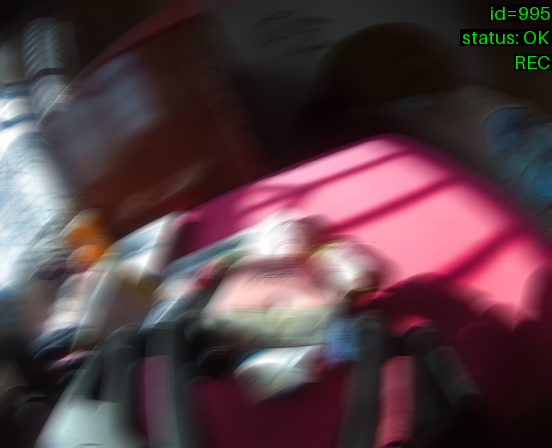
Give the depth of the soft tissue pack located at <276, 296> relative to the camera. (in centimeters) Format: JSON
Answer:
{"estimate_cm": 8.7}
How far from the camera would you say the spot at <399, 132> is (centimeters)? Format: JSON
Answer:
{"estimate_cm": 107.4}
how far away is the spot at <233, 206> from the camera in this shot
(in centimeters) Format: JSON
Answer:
{"estimate_cm": 46.7}
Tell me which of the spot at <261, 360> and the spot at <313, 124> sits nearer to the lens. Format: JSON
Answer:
{"estimate": "spot at <261, 360>"}
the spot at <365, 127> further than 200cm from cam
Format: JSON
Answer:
{"estimate": false}
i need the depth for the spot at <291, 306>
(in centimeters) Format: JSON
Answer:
{"estimate_cm": 8.0}
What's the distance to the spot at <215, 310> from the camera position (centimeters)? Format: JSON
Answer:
{"estimate_cm": 7.7}
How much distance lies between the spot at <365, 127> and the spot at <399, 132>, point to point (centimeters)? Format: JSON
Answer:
{"estimate_cm": 23.3}
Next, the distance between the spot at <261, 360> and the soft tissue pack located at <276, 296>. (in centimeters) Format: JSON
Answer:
{"estimate_cm": 11.5}
